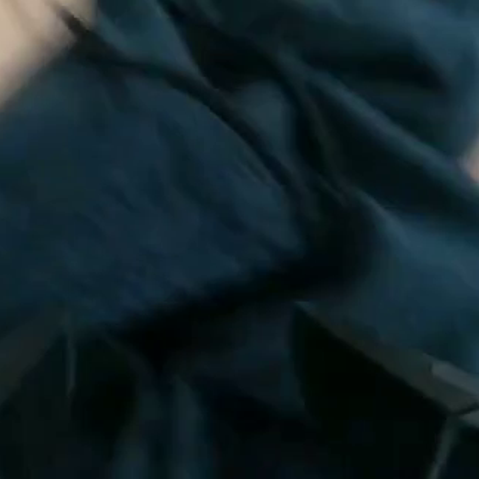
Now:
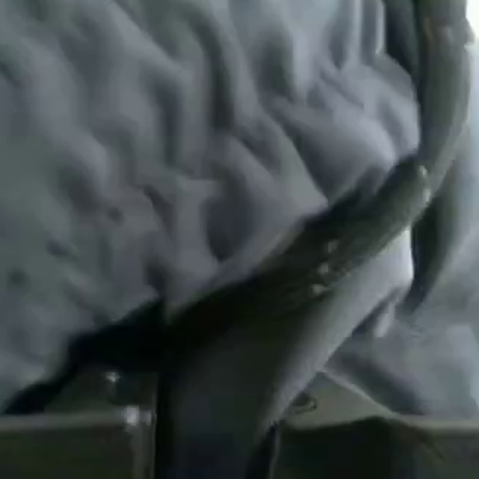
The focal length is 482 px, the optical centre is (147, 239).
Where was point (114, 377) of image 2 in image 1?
on the gripper
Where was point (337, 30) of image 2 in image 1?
out of view
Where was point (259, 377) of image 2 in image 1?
on the gripper
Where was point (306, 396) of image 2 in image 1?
on the gripper
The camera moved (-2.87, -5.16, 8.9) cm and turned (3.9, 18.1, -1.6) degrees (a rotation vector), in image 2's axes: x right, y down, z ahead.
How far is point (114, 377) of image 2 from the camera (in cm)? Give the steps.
Same point in image 1: it moves with the camera, so can't triangulate
Depth by eye: about 6.9 cm
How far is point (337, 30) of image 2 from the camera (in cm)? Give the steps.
Same point in image 1: out of view, so can't triangulate
Depth by eye: about 8.8 cm
